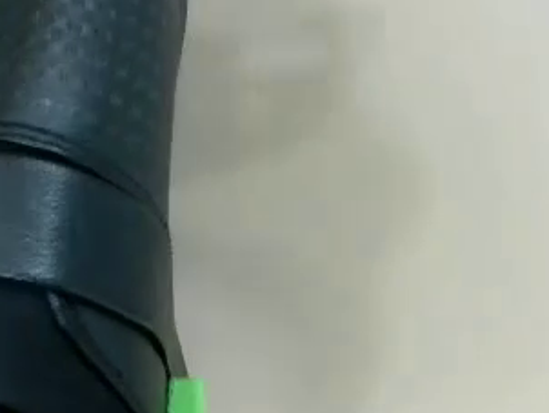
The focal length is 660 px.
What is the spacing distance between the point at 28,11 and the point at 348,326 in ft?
0.667

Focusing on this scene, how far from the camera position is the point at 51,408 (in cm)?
9.9

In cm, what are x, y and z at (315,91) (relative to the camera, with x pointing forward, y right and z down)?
(25.2, 1.6, -4.4)

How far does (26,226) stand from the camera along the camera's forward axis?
0.337 feet

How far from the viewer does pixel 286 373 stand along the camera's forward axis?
27.8cm

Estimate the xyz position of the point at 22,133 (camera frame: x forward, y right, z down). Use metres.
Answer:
(0.107, -0.043, -0.013)

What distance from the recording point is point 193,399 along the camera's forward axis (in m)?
0.128

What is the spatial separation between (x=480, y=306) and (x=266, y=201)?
0.369 ft

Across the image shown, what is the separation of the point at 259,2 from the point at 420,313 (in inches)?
5.79

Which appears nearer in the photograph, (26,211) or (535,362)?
(26,211)

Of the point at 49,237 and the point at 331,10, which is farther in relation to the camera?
the point at 331,10

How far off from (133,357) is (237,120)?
0.149 metres

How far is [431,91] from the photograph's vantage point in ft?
0.858

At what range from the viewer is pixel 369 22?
25.0 cm

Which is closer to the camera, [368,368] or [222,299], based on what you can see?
[222,299]

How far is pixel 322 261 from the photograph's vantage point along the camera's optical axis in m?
0.269

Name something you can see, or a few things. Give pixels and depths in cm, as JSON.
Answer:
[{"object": "shoe", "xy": [29, 64], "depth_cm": 10.9}]

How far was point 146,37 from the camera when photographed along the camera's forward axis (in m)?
0.125
